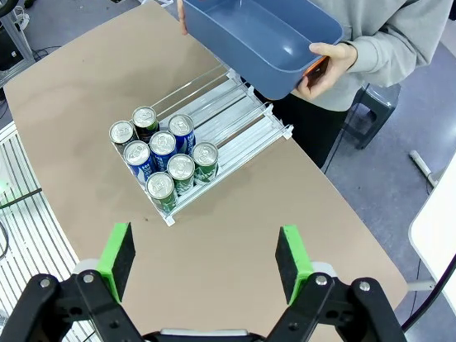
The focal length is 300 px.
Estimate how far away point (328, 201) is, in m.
0.674
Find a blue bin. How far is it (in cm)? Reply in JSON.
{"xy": [253, 21], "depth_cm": 60.2}
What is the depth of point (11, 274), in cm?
70.6
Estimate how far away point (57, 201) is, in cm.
66.7
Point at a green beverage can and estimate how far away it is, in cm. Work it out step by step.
Pixel: (181, 166)
Edge pixels: (172, 177), (194, 167)
Span in the image = √((194 − 172)² + (177 − 167)²) = 24 px
True span ≈ 4.5 cm
Depth = focal length × true span ÷ span in the image = 300 × 4.5 ÷ 24 = 56.2 cm
